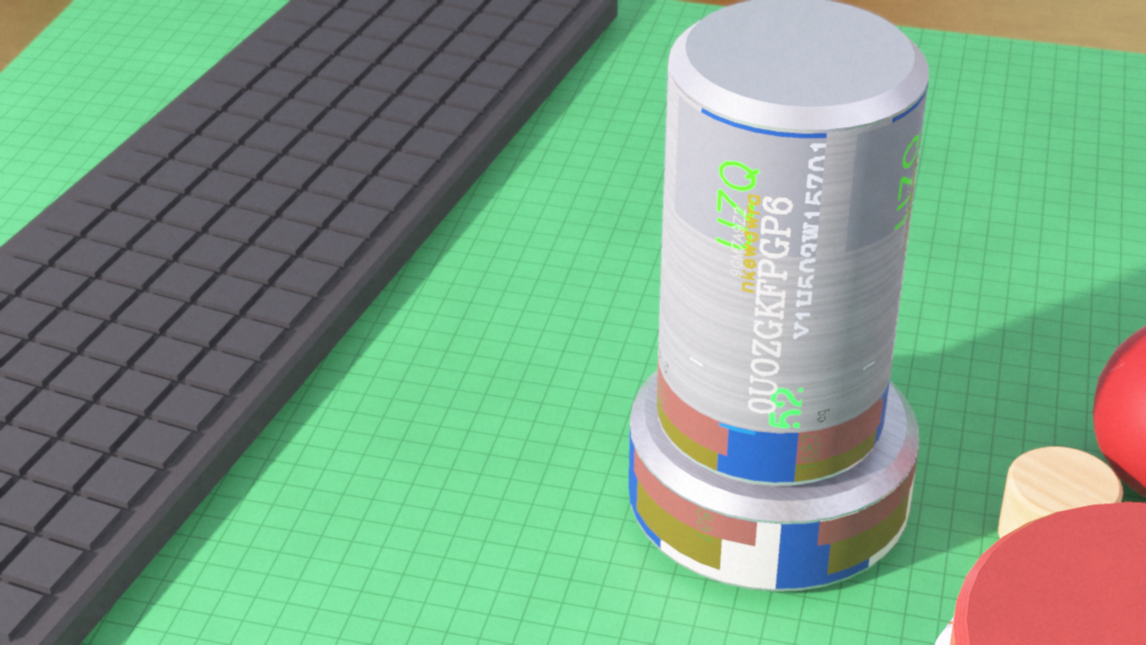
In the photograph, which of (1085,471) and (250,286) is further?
(250,286)

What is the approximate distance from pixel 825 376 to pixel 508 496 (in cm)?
12.1

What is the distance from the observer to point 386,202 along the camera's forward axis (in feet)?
2.206

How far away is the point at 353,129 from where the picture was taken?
71.4 cm

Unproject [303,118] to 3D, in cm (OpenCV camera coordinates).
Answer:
(-10.4, -7.9, 72.0)

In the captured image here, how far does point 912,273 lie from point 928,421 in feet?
0.272

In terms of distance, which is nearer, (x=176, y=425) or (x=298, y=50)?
(x=176, y=425)

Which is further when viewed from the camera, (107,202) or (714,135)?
(107,202)

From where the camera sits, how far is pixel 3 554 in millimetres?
526

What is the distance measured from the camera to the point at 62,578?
0.520 metres

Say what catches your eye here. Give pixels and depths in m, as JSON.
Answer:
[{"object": "keyboard", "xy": [235, 268], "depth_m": 0.639}]

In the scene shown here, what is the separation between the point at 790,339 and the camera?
0.486 meters

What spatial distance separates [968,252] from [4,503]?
0.346m

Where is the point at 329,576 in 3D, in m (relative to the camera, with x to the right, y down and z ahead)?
(-0.071, 0.074, 0.543)

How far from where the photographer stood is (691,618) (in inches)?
20.84

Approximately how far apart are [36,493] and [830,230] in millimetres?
247

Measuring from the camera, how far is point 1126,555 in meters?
0.334

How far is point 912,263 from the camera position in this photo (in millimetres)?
671
